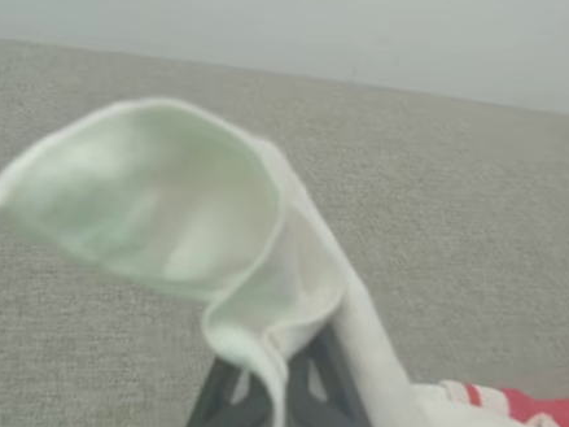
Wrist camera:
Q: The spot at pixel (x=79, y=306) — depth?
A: 200 mm
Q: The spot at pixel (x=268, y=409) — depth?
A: 75 mm
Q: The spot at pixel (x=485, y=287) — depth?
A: 255 mm
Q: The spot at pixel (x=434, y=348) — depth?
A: 219 mm
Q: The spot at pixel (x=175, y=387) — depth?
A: 182 mm
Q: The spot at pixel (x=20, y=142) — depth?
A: 271 mm
